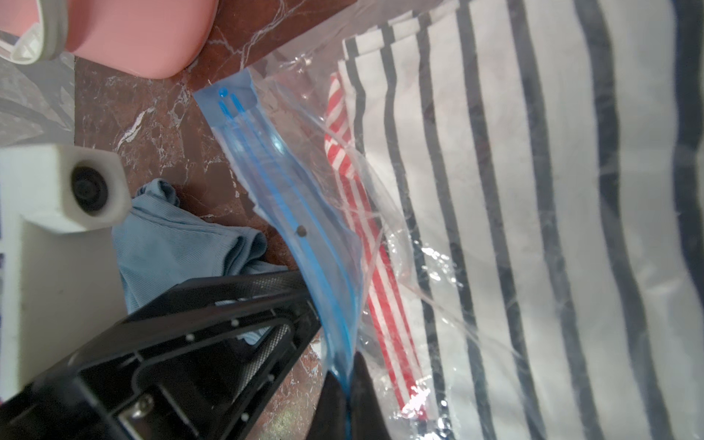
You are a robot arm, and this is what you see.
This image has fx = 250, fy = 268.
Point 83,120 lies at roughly 0.415m from the camera.
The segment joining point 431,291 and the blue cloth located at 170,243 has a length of 0.212m.
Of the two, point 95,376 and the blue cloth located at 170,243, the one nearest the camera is point 95,376.
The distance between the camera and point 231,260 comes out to 0.200m.
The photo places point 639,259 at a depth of 0.107m.
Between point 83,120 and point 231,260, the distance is 0.463m.
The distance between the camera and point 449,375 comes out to 0.136m.
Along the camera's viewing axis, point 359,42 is 0.153m out.
